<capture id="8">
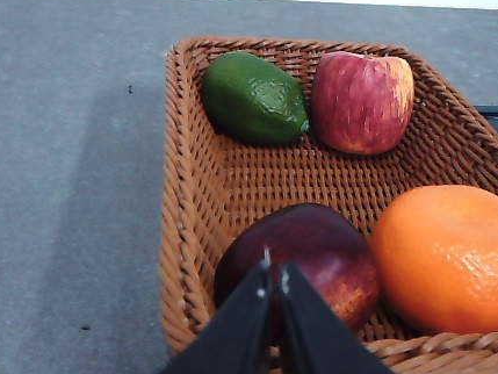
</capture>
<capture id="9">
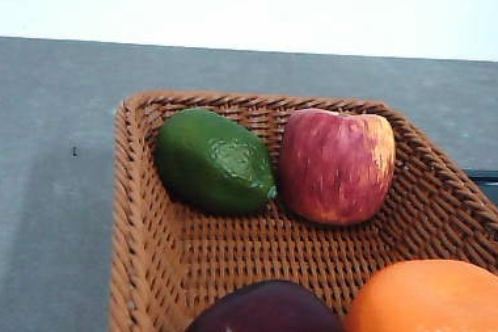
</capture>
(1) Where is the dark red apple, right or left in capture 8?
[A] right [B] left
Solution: [A] right
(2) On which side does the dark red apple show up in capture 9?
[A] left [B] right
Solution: [B] right
